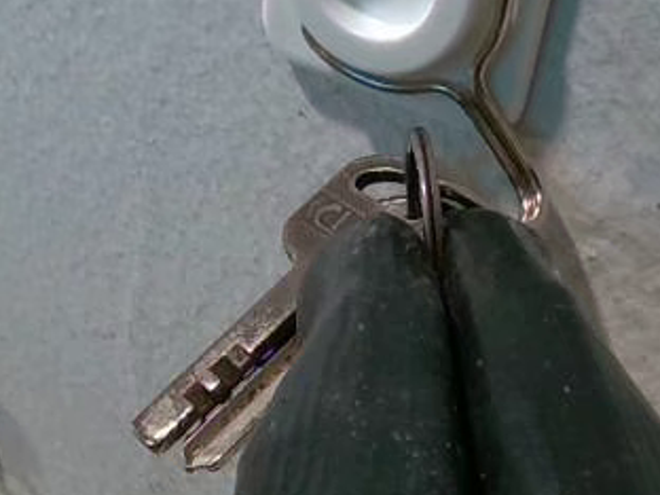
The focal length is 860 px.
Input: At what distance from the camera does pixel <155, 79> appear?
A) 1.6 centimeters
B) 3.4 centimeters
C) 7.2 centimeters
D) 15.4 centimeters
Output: D)
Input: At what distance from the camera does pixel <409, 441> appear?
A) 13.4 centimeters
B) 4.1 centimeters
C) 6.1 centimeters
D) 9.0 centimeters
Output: C)
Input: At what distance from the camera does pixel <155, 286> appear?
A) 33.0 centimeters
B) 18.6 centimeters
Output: B)
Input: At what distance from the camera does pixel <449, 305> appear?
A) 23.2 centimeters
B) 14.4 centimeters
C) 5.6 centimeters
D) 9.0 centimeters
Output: D)
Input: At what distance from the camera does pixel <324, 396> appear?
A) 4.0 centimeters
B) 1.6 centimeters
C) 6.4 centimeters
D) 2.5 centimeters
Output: C)
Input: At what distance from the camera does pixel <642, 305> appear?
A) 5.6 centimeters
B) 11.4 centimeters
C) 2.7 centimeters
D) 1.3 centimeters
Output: B)
